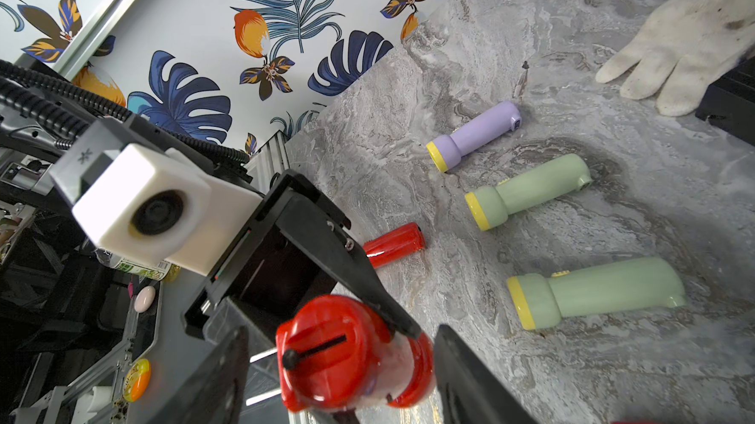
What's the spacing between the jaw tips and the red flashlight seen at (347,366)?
10 mm
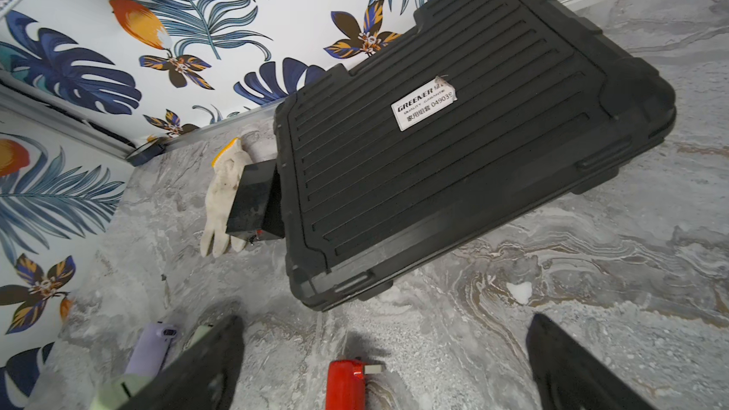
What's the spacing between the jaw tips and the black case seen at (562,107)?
230 mm
